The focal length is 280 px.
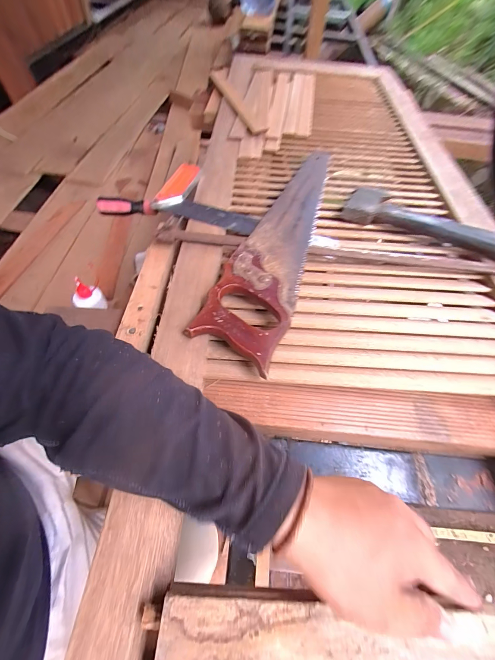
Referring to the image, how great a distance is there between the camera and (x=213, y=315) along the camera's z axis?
320 mm

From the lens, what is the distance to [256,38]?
5.837 ft

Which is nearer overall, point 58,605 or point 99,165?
point 58,605

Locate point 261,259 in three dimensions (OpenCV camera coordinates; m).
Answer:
(0.020, -0.096, 0.373)

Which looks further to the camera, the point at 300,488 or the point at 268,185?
the point at 268,185

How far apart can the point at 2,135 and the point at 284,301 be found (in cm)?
171.6

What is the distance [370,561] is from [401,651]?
7.4cm

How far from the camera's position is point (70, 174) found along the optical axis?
1.247 meters

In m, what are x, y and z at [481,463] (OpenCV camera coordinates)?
(0.291, 0.165, 0.341)

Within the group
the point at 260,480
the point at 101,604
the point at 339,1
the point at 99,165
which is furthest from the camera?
the point at 339,1

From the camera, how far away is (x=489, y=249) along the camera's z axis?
1.310 feet

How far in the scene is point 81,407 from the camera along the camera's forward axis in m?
0.215

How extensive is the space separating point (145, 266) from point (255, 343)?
204mm

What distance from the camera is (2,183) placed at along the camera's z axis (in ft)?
3.804

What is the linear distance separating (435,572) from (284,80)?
1026 millimetres

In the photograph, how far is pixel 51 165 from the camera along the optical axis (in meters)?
1.270

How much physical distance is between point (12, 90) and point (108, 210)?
183.8 cm

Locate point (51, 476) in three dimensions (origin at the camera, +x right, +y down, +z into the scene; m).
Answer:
(-0.272, 0.204, 0.390)

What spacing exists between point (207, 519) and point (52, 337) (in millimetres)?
181

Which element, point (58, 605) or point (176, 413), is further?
point (58, 605)

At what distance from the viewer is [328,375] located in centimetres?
31.7

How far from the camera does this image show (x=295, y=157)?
576 mm

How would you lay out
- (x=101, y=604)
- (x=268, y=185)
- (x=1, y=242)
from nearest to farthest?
(x=101, y=604), (x=268, y=185), (x=1, y=242)
